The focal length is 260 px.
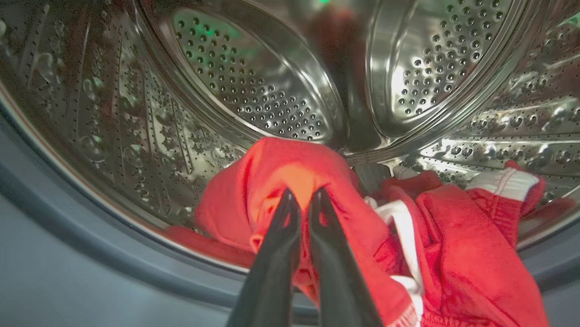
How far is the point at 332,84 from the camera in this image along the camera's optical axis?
40.4 cm

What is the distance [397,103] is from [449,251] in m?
0.31

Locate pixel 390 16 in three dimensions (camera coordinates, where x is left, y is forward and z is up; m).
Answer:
(-0.134, 0.339, 0.195)

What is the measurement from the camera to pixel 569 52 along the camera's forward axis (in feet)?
0.76

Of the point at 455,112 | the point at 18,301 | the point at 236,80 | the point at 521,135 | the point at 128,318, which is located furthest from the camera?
the point at 236,80

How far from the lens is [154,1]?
0.37 meters

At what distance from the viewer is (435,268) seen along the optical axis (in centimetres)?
12.6

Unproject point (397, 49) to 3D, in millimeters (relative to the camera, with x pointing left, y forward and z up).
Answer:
(-152, 363, 161)

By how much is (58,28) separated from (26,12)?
39mm

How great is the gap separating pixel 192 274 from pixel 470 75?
0.39 m

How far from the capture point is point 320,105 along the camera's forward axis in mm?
425

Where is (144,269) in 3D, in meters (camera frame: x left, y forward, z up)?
(0.101, 0.184, -0.074)

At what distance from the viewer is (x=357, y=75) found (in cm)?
38.7

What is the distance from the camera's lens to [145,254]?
192mm

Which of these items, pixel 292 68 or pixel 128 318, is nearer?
pixel 128 318

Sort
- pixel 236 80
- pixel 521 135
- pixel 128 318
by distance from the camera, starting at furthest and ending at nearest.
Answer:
pixel 236 80 > pixel 521 135 > pixel 128 318

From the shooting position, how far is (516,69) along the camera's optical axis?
0.921ft

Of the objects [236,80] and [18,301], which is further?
[236,80]

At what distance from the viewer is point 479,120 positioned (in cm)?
31.5

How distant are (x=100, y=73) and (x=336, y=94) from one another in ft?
1.05

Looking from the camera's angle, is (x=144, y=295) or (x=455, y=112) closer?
(x=144, y=295)

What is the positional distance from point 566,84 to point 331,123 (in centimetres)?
28.7

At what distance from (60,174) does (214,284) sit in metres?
0.13
